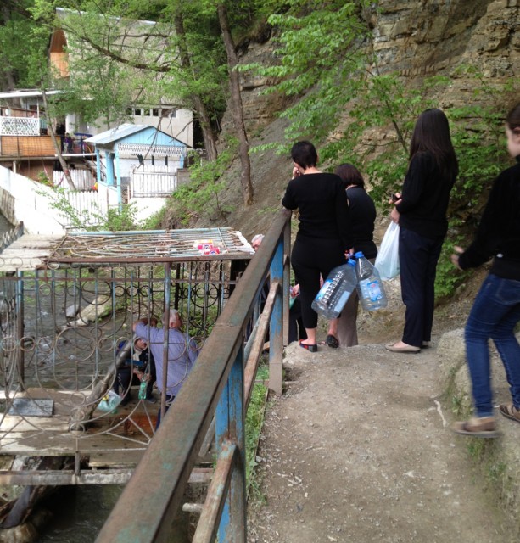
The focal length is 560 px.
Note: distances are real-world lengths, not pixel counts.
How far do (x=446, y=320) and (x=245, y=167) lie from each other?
9.44 metres

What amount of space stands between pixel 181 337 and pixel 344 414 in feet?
11.0

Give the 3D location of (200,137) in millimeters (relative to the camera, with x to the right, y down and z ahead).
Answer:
(-3078, -6970, 29062)

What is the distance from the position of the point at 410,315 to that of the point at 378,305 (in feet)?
1.10

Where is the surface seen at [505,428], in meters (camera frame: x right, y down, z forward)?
(1.20, 0.77, 2.75)

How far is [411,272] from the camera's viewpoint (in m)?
4.11

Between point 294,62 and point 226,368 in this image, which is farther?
point 294,62

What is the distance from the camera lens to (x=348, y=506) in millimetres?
2656

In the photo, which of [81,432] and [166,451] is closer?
[166,451]

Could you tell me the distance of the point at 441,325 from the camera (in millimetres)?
6348

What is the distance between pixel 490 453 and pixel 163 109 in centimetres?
2625

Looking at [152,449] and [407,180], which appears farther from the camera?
[407,180]

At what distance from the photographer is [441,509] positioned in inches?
102

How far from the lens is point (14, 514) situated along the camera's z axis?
7469 millimetres

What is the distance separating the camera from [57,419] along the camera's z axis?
7023 mm

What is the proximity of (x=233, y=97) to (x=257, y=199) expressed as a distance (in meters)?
2.72

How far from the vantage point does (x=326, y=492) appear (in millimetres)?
2756

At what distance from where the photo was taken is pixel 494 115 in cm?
591

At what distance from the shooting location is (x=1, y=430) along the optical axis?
6695 mm

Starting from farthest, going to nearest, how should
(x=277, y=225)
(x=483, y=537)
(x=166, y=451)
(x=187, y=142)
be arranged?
1. (x=187, y=142)
2. (x=277, y=225)
3. (x=483, y=537)
4. (x=166, y=451)

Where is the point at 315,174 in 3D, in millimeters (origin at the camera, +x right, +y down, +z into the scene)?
(396, -688, 3969)

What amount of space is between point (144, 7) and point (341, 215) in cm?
1553

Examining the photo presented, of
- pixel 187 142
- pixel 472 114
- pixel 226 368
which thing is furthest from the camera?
pixel 187 142
